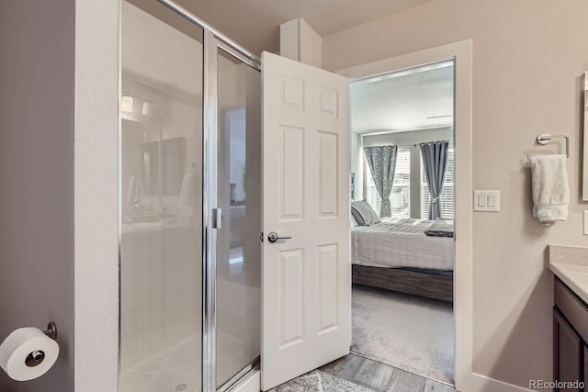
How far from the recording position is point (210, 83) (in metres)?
1.57

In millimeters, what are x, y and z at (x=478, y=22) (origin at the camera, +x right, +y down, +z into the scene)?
(1090, -1028, 1664)

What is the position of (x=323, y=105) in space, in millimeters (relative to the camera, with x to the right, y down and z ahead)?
(205, -625, 1931)

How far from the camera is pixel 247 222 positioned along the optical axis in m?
1.95

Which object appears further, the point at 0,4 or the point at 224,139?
the point at 224,139

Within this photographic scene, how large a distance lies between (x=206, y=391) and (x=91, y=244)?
1149mm

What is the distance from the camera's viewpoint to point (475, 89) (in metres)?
1.67

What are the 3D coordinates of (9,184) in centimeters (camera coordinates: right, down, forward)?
(-106, -4, 104)

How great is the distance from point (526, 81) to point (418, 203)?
4.82 meters

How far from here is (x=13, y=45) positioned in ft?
3.33

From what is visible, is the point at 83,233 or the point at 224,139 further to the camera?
the point at 224,139

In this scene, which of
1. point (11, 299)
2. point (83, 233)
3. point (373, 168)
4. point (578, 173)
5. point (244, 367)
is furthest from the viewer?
point (373, 168)

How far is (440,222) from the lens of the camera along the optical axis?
4270mm

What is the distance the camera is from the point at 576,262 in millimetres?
1441

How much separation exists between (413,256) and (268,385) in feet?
7.09

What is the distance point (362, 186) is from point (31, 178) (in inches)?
244

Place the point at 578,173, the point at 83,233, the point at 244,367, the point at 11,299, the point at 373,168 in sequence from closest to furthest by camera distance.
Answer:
the point at 83,233 → the point at 11,299 → the point at 578,173 → the point at 244,367 → the point at 373,168

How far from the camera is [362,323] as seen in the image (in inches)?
102

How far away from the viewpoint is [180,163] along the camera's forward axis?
165 cm

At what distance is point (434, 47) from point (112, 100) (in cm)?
183

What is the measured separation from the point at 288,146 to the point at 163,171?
74cm

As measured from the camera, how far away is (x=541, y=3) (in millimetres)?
1527

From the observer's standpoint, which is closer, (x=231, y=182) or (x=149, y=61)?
(x=149, y=61)
